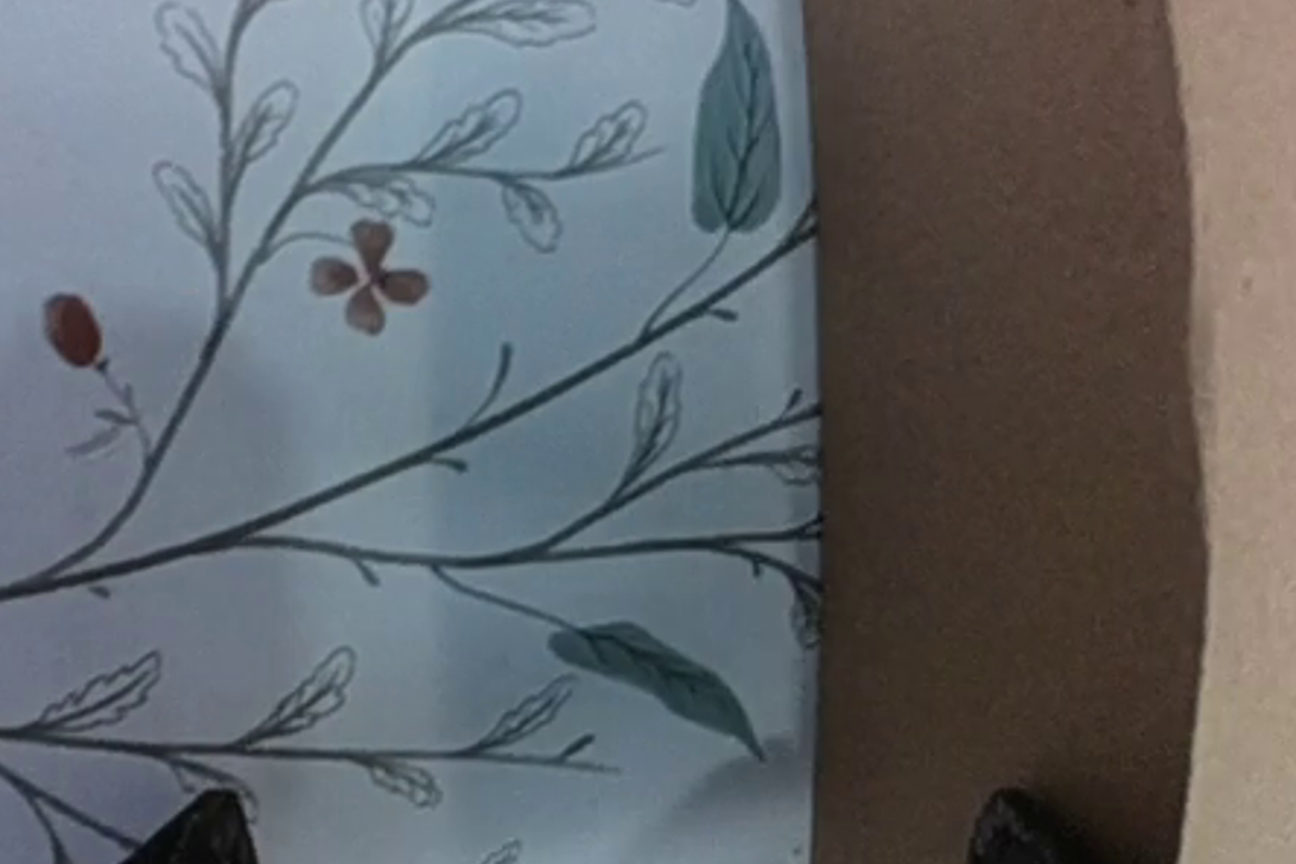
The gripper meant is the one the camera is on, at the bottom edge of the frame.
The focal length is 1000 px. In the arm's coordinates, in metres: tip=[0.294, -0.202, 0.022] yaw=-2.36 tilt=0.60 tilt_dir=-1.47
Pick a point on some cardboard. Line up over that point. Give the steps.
Cardboard: pixel (1186, 83)
Going straight down, the gripper lands at: (537, 779)
Offset right in the picture ≈ 0.039 m
Offset up in the picture ≈ 0.077 m
Picture right, in the arm's axes = (cos(yaw), sin(yaw)) = (cos(-2.36), sin(-2.36)) = (-0.710, -0.704)
Picture up, in the arm's axes = (-sin(yaw), cos(yaw)) = (0.704, -0.710)
Move = offset right × picture right + offset up × picture up = 0.039 × (-0.710, -0.704) + 0.077 × (0.704, -0.710) = (0.027, -0.082) m
Target = tip + move = (0.294, -0.202) + (0.027, -0.082) = (0.321, -0.284) m
Length of the move = √(0.027² + (-0.082)²) = 0.086 m
Lined up before moving (within 0.02 m)? 0.086 ≥ 0.02, so no
